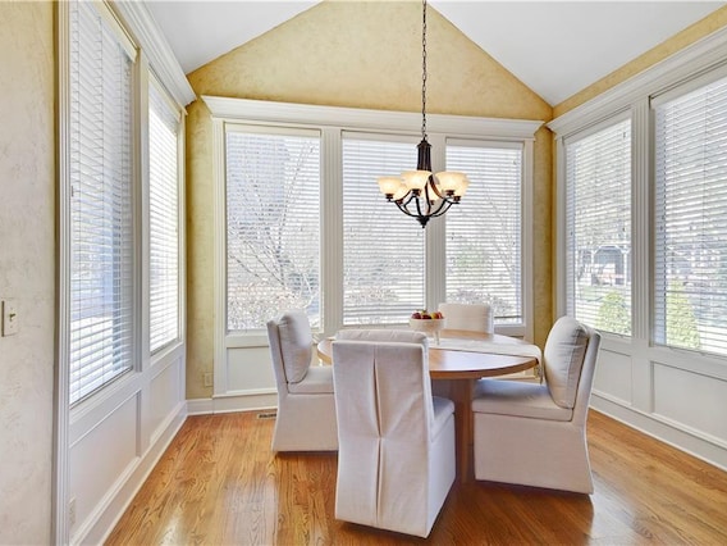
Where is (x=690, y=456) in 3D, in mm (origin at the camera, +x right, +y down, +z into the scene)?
(2204, 1237, 2793)

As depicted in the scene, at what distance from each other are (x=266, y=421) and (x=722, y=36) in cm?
425

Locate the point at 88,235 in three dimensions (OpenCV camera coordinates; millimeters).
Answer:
(-1299, -179, 2081)

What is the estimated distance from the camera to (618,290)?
11.7ft

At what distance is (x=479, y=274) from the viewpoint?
4331 millimetres

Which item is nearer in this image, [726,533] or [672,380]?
[726,533]

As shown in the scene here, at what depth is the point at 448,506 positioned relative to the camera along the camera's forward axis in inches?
88.7

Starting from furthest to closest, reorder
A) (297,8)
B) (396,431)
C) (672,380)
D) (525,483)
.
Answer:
(297,8) > (672,380) > (525,483) > (396,431)

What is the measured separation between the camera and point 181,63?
3.60m

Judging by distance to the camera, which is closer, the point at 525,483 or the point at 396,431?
the point at 396,431

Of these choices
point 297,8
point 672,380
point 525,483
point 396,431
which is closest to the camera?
point 396,431

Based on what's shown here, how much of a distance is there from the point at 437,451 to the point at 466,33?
3.93 meters

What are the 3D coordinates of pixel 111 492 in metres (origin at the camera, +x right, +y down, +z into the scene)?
(-1.26, 1.11, 2.21)

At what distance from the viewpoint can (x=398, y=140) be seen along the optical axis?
4.13m

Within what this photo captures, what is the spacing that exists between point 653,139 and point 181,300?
399 centimetres

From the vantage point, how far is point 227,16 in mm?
3357

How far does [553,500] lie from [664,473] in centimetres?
87

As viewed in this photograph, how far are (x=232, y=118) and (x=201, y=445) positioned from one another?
2.70 metres

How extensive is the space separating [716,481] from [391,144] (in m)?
3.51

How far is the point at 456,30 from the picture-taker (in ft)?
13.8

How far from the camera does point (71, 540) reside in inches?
71.7

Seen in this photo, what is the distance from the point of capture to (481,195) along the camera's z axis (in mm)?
4330

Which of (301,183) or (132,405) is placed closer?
(132,405)
